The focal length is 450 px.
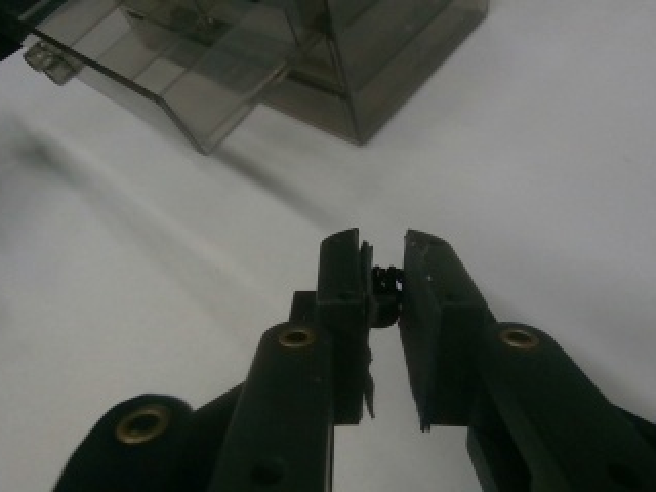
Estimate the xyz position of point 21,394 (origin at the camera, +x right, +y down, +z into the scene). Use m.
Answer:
(-0.150, 0.073, 0.220)

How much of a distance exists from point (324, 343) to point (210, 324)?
0.514ft

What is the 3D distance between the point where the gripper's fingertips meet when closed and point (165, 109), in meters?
0.10

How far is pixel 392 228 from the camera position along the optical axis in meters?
0.22

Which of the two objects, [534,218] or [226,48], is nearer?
[226,48]

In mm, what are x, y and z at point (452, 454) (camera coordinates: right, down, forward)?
(45, 76, 161)

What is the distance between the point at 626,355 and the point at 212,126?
18.1cm

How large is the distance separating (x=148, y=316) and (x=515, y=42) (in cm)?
26.4

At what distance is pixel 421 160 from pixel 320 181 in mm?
56

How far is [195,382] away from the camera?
0.20 metres

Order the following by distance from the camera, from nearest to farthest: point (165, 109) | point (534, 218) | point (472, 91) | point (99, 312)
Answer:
point (165, 109)
point (534, 218)
point (99, 312)
point (472, 91)

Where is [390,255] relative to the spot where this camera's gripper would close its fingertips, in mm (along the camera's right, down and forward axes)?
(18, -2, 99)

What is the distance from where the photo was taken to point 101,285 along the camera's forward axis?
24.5cm

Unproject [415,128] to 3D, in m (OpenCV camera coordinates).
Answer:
(0.049, -0.067, 0.251)

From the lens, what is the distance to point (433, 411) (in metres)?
0.08

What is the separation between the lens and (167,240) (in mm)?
251

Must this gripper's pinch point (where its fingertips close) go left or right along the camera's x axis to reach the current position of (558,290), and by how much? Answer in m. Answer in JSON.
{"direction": "right", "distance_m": 0.085}

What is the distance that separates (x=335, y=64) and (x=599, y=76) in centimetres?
14.8

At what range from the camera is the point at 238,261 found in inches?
9.12

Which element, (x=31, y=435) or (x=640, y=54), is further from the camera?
(x=640, y=54)

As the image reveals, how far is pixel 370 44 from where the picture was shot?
0.21 m

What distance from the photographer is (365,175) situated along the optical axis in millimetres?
241

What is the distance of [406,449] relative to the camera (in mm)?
166

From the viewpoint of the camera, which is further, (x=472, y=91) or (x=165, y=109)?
(x=472, y=91)

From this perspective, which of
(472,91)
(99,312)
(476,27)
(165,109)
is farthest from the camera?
(476,27)

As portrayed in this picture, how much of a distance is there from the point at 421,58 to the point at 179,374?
21.0cm

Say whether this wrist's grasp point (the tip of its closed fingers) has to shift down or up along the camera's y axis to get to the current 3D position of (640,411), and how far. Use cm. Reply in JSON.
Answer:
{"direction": "down", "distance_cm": 5.2}
